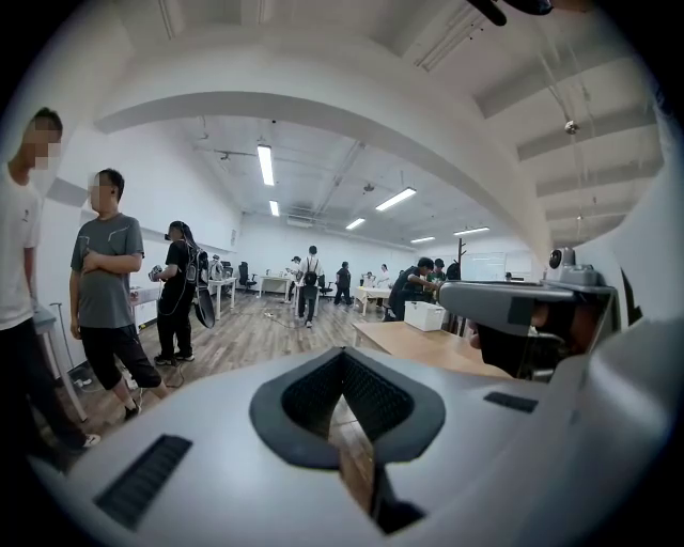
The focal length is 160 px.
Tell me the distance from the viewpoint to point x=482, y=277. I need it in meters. 4.53 meters.
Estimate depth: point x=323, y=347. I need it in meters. 2.41 meters.
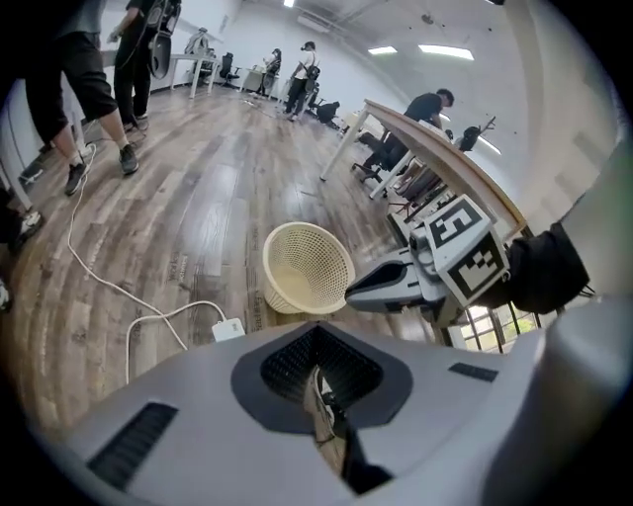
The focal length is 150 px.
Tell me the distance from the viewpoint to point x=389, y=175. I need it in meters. 1.51 meters.
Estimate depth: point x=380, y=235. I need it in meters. 1.26 meters.
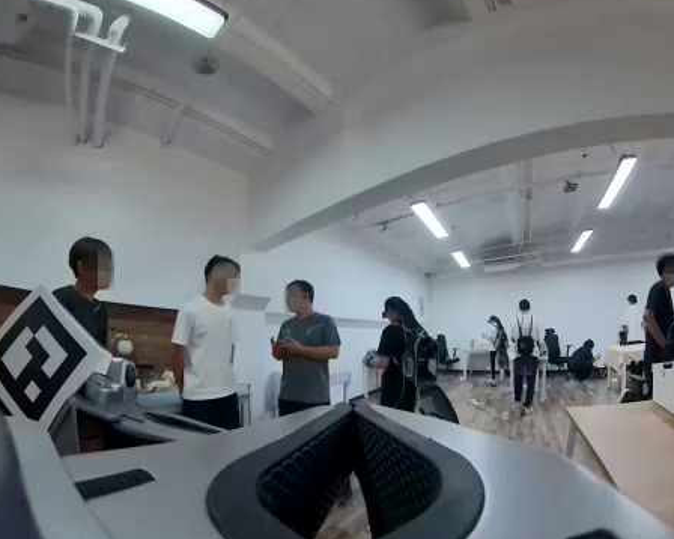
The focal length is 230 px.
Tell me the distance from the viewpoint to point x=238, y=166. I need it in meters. 2.48 meters.
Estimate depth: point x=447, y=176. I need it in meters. 1.24 meters.
